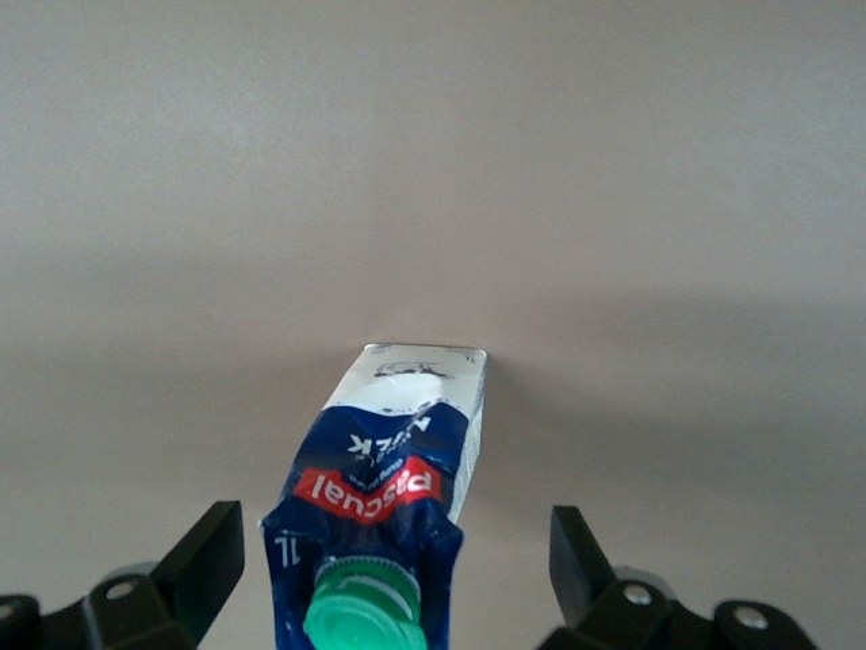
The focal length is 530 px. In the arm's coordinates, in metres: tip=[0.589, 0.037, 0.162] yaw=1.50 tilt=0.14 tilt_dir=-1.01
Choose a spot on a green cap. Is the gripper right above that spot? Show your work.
Green cap: pixel (366, 608)
Going straight down, the gripper lands at: (401, 517)
Error right in the picture: about -0.005 m
Error up in the picture: about -0.007 m
Picture right, in the arm's axes = (cos(yaw), sin(yaw)) = (cos(1.50), sin(1.50)) = (0.071, 0.997)
Picture up, in the arm's axes = (-sin(yaw), cos(yaw)) = (-0.997, 0.071)
Move = error right * picture right + error up * picture up = -0.005 * (0.071, 0.997) + (-0.007) * (-0.997, 0.071) = (0.007, -0.005) m
New position = tip + move = (0.589, 0.037) + (0.007, -0.005) = (0.596, 0.032) m
Distance to move = sqrt(0.007^2 + (-0.005)^2) = 0.009 m
Lined up (within 0.02 m)? 0.009 < 0.02, so yes
